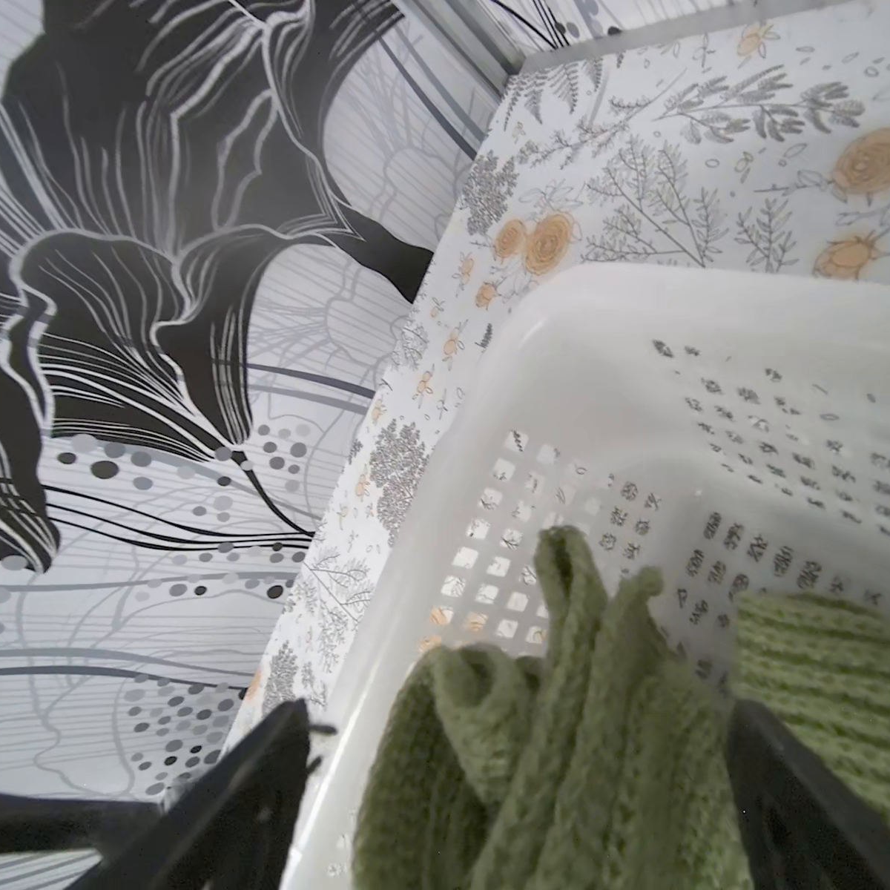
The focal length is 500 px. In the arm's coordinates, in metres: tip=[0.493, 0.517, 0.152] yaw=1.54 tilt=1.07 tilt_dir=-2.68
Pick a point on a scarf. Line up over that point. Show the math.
Scarf: at (584, 733)
Where the gripper would land: (744, 712)
Error right in the picture ≈ -0.012 m
Error up in the picture ≈ -0.003 m
Picture right, in the arm's axes = (cos(yaw), sin(yaw)) = (cos(1.54), sin(1.54)) = (0.031, 1.000)
Picture up, in the arm's axes = (-sin(yaw), cos(yaw)) = (-1.000, 0.031)
Move = error right · picture right + error up · picture up = -0.012 · (0.031, 1.000) + (-0.003) · (-1.000, 0.031) = (0.003, -0.012) m
New position = tip + move = (0.493, 0.517) + (0.003, -0.012) = (0.496, 0.505) m
Length of the move = √(0.003² + (-0.012)²) = 0.012 m
Already lined up (within 0.02 m)? 0.012 < 0.02, so yes
